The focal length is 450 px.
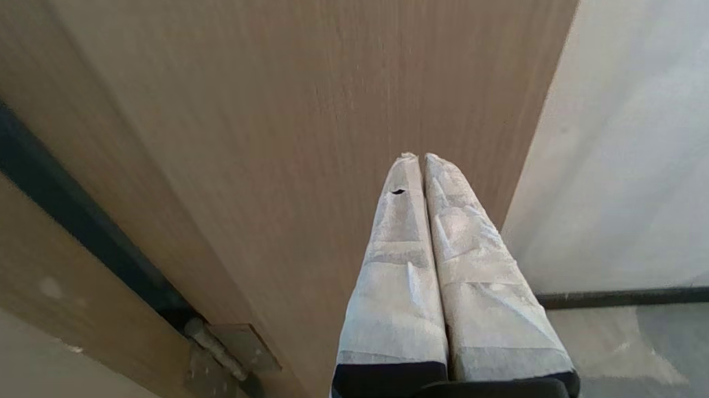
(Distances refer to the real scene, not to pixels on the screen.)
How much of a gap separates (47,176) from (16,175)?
0.052 ft

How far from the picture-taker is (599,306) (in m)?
0.757

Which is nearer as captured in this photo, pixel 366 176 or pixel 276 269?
pixel 366 176

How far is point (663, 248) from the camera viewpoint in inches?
24.64

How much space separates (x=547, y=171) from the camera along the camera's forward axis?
1.585ft

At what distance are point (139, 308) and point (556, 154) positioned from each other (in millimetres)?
418

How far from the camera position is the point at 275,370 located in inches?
23.47

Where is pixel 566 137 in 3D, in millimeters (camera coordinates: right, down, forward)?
(215, -62, 441)

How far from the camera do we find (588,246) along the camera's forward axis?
0.616 meters

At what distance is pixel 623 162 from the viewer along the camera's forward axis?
0.470 meters

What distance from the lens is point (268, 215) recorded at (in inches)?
11.94

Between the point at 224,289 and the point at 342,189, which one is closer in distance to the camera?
the point at 342,189

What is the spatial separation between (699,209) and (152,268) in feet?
2.059

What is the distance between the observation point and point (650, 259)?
25.57 inches

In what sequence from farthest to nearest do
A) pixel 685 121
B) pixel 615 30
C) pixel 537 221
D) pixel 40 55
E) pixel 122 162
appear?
pixel 537 221
pixel 685 121
pixel 615 30
pixel 122 162
pixel 40 55

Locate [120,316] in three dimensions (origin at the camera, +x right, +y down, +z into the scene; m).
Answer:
(-0.171, 0.086, 0.340)

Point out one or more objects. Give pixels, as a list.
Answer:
- wooden door [285, 77]

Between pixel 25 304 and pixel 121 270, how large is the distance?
8.5 centimetres
